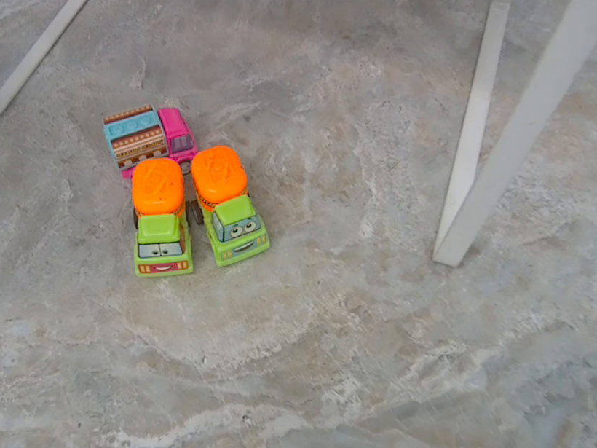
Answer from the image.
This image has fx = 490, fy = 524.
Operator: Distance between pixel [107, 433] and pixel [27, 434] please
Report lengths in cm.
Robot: My estimate is 3.7 cm.
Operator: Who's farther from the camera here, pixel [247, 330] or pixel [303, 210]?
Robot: That would be pixel [303, 210].
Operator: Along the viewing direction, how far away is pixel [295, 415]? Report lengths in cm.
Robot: The camera is 22.1 cm from pixel [295, 415].
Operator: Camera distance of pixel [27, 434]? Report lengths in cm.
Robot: I'd say 20.4 cm.
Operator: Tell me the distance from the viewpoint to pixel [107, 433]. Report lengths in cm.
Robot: About 20.8 cm.
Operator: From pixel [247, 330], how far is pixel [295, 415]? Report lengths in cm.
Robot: I get 4.5 cm.
